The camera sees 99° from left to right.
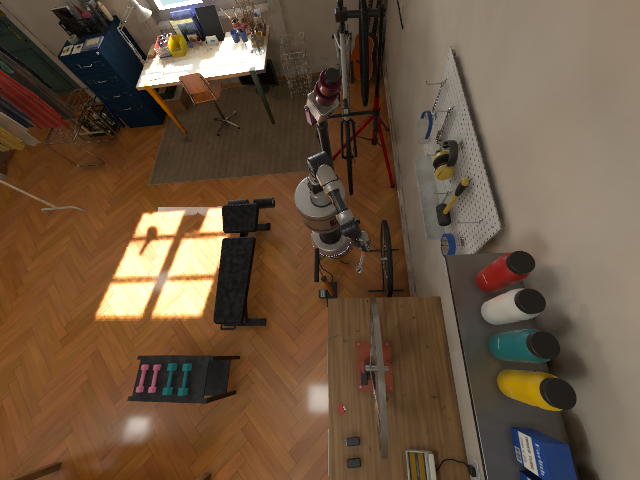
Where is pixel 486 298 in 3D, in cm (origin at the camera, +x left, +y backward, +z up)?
(-48.6, -79.2, -17.1)

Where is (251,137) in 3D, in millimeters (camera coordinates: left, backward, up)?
(889, -3519, 1330)

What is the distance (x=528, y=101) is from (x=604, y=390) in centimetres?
70.1

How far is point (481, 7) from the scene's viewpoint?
0.958m

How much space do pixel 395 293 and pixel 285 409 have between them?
4.512 ft

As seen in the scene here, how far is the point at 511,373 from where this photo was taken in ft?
2.162

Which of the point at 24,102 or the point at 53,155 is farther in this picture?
the point at 53,155

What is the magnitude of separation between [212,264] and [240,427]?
5.022 feet

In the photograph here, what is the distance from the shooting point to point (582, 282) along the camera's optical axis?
0.584 m

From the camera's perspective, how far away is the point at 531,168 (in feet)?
2.404

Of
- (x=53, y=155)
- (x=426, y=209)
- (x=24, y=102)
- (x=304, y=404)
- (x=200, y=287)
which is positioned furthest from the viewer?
(x=53, y=155)

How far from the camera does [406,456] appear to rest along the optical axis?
1344 mm

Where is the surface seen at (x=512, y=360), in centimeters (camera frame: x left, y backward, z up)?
(-47.2, -66.5, -29.6)

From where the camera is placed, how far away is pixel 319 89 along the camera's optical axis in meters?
1.111

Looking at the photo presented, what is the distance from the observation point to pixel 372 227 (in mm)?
2793

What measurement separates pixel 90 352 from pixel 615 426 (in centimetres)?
370.1

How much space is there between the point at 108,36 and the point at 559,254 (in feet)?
14.643

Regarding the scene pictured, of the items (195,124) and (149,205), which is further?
(195,124)

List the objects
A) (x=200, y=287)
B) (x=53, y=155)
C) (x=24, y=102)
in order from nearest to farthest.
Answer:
1. (x=200, y=287)
2. (x=24, y=102)
3. (x=53, y=155)

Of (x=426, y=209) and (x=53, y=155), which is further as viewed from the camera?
(x=53, y=155)

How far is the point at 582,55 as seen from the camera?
0.555 meters

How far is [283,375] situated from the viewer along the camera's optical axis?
2.380 m

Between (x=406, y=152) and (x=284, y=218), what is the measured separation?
4.605 feet
